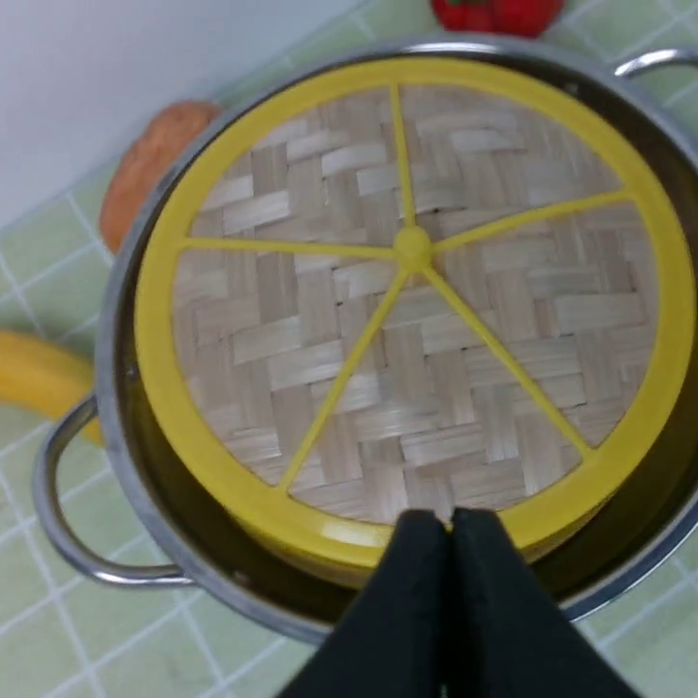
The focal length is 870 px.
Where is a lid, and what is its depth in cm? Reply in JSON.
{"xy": [414, 282], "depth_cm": 31.5}
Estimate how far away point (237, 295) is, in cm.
31.9
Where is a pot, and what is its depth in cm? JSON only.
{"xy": [660, 502], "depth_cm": 32.6}
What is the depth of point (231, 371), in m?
0.31
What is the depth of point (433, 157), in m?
0.34
